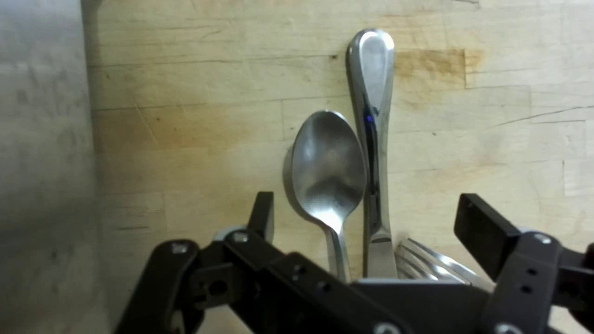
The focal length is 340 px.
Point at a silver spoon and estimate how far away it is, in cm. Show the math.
Pixel: (328, 167)
Opposite edges: (295, 195), (362, 195)
Apparent size = 362 − 295 = 67 px
Physical size ≈ 3.8 cm
Distance = focal length × physical size / apparent size = 340 × 3.8 / 67 = 19.3 cm
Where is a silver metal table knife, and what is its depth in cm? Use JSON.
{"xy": [370, 61], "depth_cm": 19.1}
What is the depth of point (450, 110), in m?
0.20
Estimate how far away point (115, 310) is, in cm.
19.2
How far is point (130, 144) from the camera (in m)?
0.19
